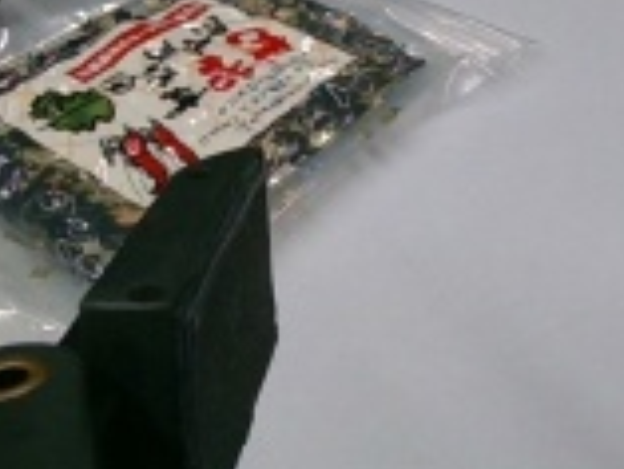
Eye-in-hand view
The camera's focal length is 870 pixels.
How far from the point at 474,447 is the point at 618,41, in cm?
23.5 cm.
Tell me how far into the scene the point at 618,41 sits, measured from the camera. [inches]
15.9 in.
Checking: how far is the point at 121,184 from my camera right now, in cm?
33.4 cm.
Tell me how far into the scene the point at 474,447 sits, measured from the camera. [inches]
10.3 in.
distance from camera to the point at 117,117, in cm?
35.9 cm.
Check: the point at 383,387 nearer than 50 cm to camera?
Yes.
